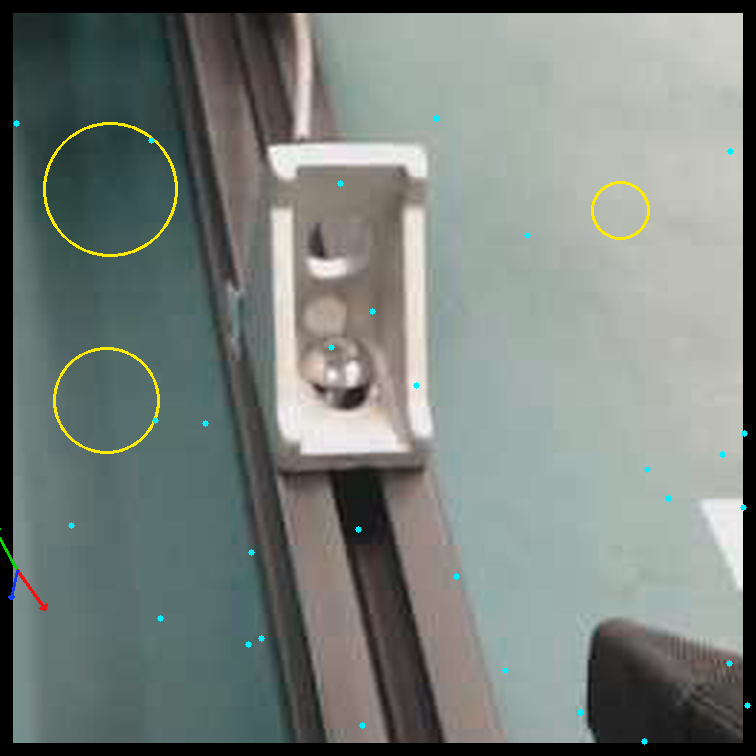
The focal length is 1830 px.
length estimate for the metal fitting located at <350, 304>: 37 millimetres
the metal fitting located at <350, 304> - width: 18 millimetres
